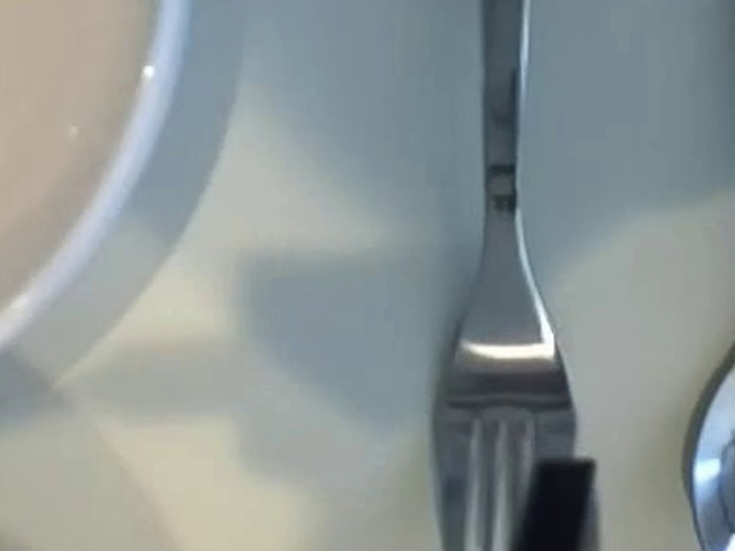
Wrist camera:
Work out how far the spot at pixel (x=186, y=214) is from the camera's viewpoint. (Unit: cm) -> 28.4 cm.
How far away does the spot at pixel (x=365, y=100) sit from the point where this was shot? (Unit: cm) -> 27.8 cm.
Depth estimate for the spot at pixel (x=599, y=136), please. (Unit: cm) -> 27.1 cm.
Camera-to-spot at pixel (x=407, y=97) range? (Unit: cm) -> 27.7 cm.
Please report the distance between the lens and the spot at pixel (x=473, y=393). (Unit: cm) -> 27.1 cm.
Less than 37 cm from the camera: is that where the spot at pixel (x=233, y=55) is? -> Yes.
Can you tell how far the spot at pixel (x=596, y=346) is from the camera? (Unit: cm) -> 27.1 cm.
